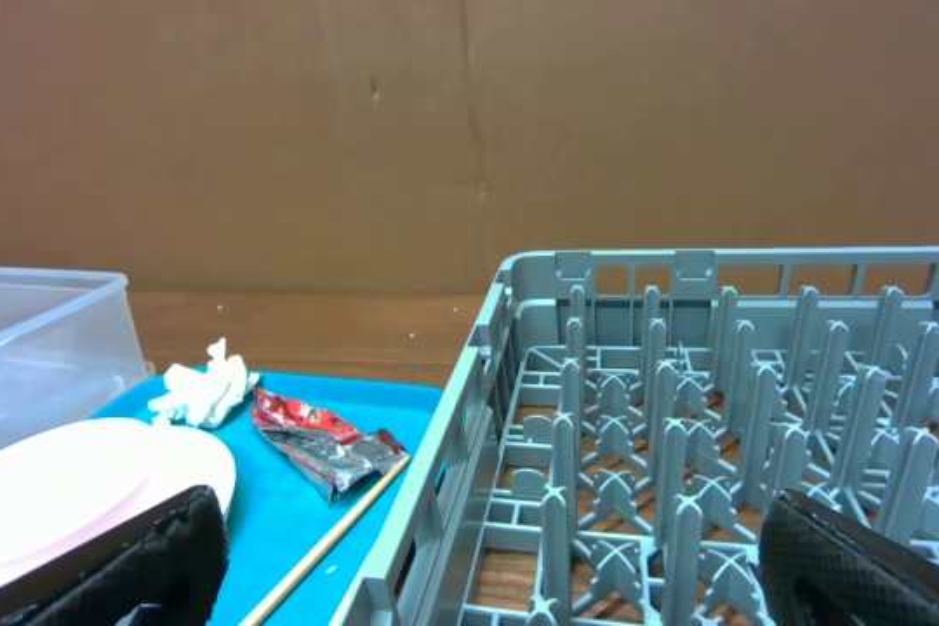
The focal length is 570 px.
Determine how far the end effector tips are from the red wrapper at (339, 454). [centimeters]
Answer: 30
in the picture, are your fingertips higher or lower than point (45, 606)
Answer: higher
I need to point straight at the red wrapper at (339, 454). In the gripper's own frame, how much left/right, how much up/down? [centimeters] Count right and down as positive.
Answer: (-10, +17)
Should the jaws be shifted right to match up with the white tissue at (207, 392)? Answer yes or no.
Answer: no
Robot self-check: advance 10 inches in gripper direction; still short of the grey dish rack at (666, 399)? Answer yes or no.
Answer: no
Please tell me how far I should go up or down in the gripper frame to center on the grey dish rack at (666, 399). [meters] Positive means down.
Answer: +0.10
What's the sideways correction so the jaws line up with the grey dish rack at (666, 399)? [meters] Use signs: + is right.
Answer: +0.10
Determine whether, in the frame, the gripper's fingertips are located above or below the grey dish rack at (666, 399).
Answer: below
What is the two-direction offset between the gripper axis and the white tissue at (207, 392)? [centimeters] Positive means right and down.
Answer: (-23, +17)
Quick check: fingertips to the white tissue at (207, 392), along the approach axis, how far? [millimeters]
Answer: 307
